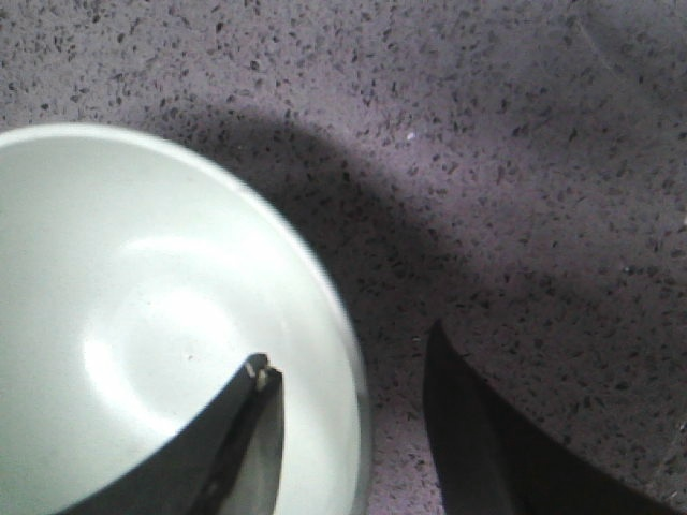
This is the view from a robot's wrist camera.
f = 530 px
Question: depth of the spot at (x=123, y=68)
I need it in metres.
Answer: It's roughly 0.171 m from the lens.

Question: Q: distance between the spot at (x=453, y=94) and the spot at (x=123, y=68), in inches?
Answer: It's about 4.1 in.

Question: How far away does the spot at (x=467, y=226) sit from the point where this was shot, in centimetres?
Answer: That's 15.8 cm.

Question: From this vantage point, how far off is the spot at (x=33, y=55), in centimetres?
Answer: Its depth is about 17.6 cm.

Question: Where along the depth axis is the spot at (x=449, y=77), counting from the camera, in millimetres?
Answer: Roughly 156 mm.

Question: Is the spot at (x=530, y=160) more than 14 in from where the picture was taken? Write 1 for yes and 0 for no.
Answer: 0

